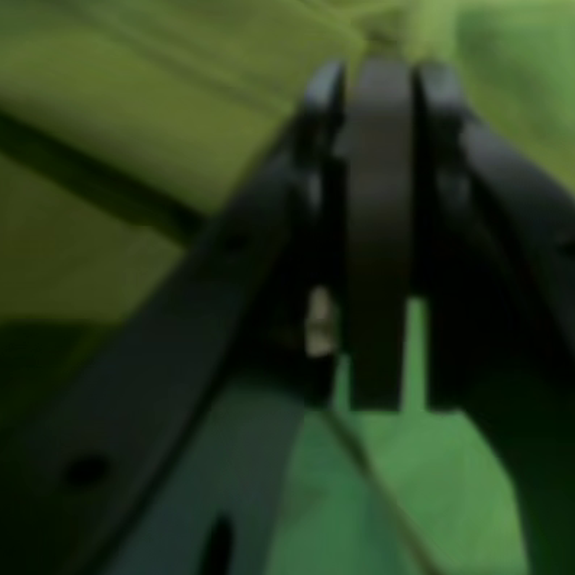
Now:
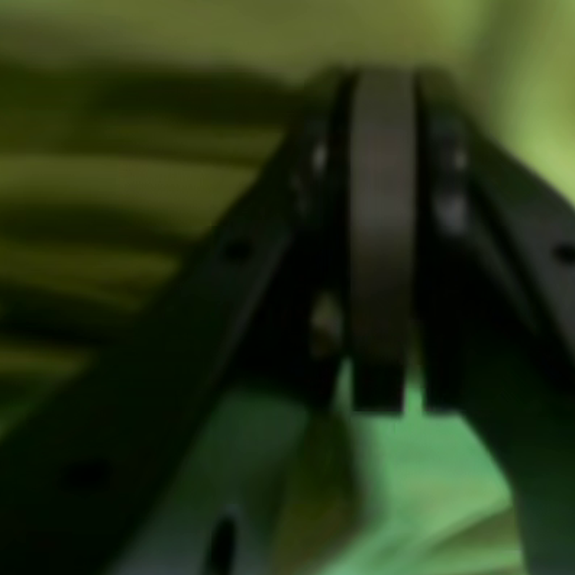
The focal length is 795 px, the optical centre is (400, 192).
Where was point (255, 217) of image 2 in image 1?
on the gripper
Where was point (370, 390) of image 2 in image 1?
on the gripper
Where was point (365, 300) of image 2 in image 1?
on the gripper
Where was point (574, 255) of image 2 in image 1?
on the gripper
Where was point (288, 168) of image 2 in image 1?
on the gripper
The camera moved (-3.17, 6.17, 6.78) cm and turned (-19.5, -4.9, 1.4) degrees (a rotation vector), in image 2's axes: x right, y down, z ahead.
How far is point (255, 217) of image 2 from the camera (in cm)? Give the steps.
Same point in image 1: it moves with the camera, so can't triangulate
Estimated depth ≈ 8.7 cm
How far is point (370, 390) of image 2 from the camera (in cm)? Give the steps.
Same point in image 1: it moves with the camera, so can't triangulate
Estimated depth ≈ 9.6 cm
